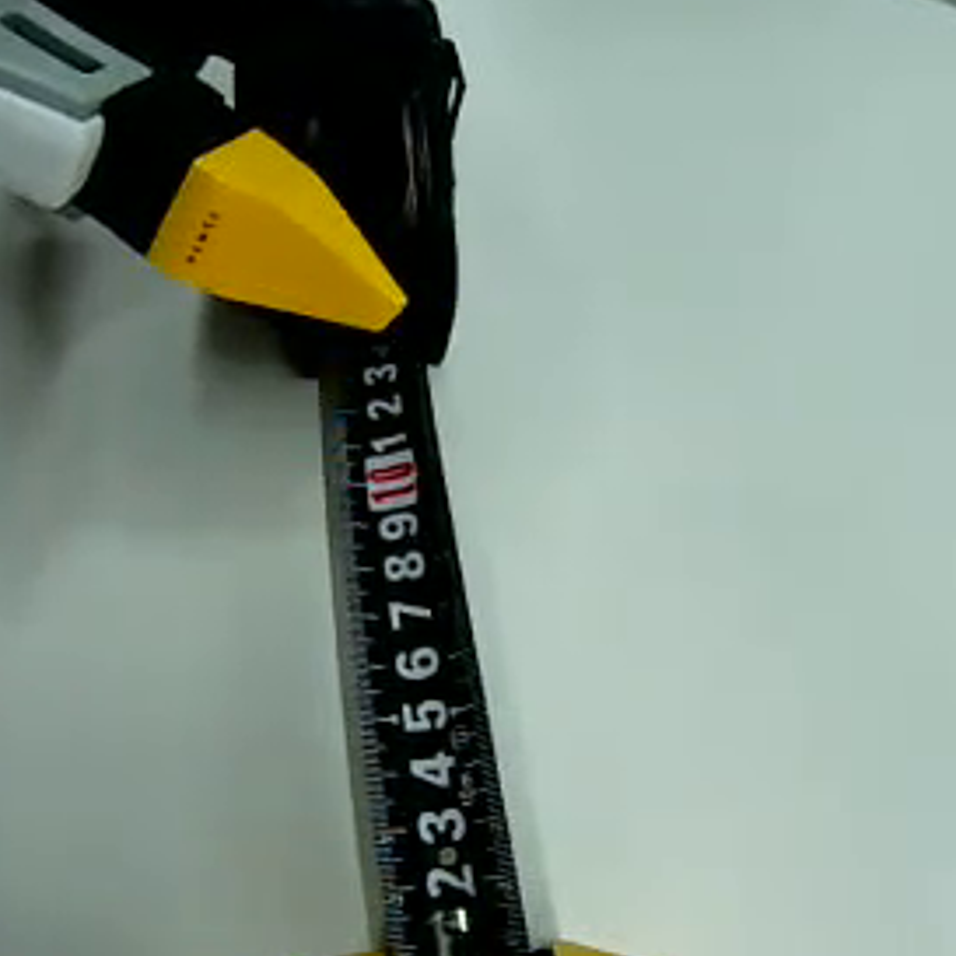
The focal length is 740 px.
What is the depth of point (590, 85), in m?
0.228
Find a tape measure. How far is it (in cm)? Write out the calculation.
Pixel: (432, 803)
Edge pixels: (350, 697), (477, 674)
Size in the image = sqrt((477 - 350)**2 + (697 - 674)**2) = 129 px
Real size ~ 2.2 cm
Distance = focal length * real size / size in the image = 740 * 2.2 / 129 = 12.6 cm
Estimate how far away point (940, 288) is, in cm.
19.4
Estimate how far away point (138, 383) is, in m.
0.175
